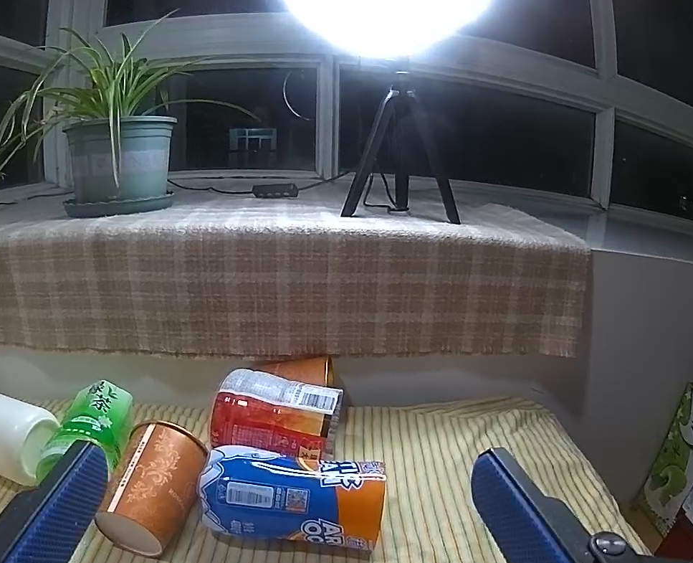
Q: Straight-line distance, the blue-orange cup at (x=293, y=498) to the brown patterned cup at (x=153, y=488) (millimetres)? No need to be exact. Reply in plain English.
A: Straight line: 95 millimeters.
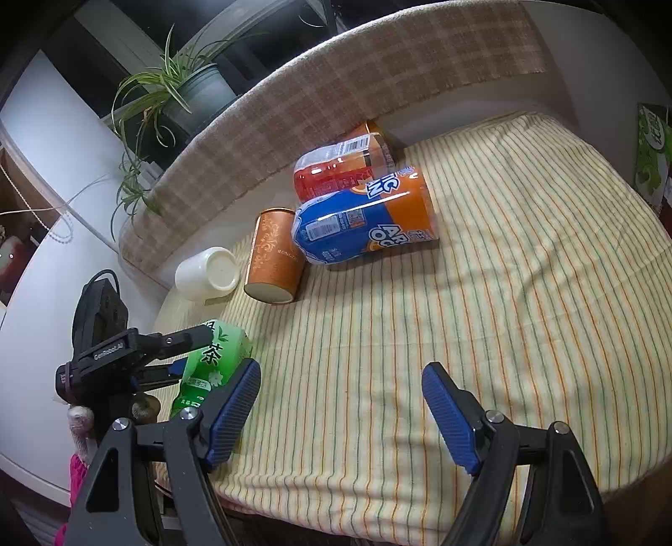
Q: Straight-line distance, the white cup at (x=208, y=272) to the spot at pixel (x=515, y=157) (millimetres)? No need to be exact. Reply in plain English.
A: Straight line: 398 millimeters.
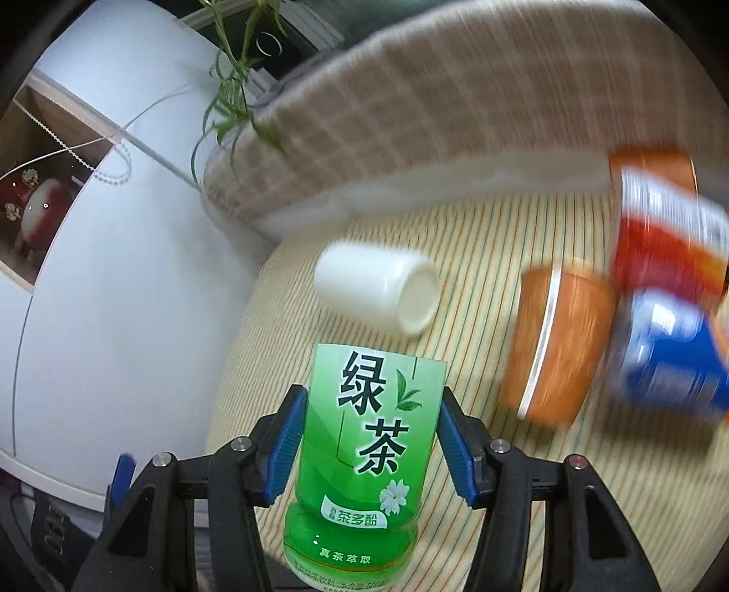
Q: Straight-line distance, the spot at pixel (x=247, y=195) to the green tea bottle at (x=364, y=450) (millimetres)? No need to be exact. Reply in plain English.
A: Straight line: 436 millimeters.
